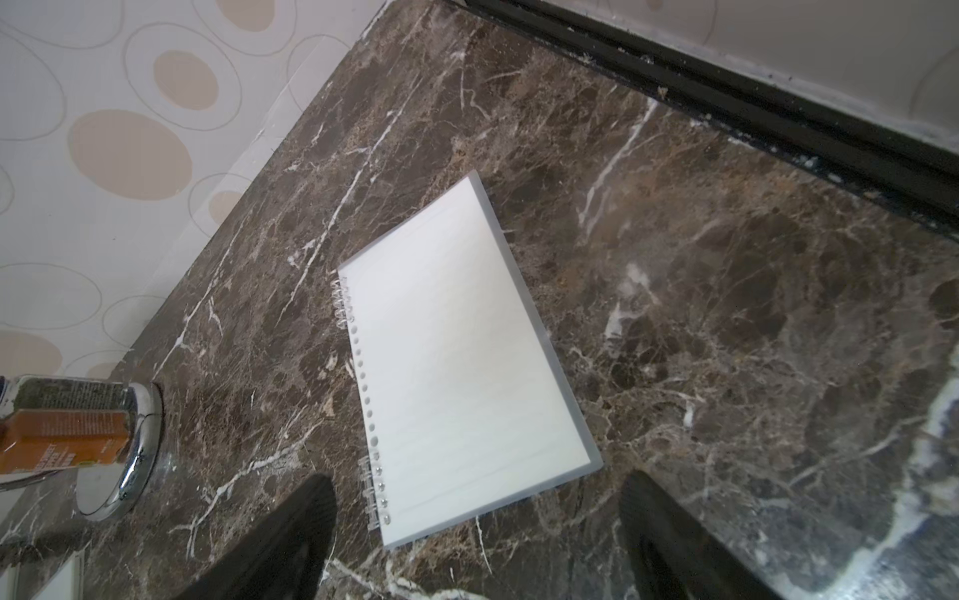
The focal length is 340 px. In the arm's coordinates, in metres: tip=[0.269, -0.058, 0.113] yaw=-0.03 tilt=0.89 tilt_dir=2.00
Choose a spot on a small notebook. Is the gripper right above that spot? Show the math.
Small notebook: pixel (462, 353)
Going straight down, the gripper lands at: (570, 453)
Gap right in the image ≈ -0.073 m
Gap up in the image ≈ 0.056 m
Image right, in the arm's axes = (cos(yaw), sin(yaw)) = (cos(-0.03), sin(-0.03)) = (1.000, -0.030)
Image up, in the arm's axes = (-sin(yaw), cos(yaw)) = (0.030, 1.000)
Move = gap right × image right + gap up × image up = -0.073 × (1.000, -0.030) + 0.056 × (0.030, 1.000) = (-0.071, 0.058) m
Target = tip + move = (0.269, -0.058) + (-0.071, 0.058) = (0.198, 0.000) m
Length of the move = √((-0.071)² + 0.058²) = 0.092 m
Lined up (within 0.02 m)? 0.092 ≥ 0.02, so no
